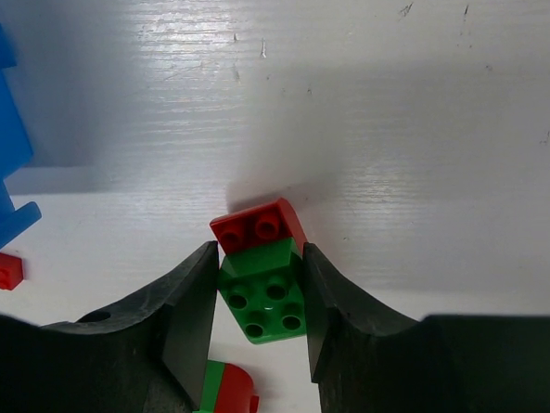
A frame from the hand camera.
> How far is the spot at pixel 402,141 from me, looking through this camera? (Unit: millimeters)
145 millimeters
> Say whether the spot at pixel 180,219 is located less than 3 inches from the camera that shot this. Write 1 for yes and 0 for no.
0
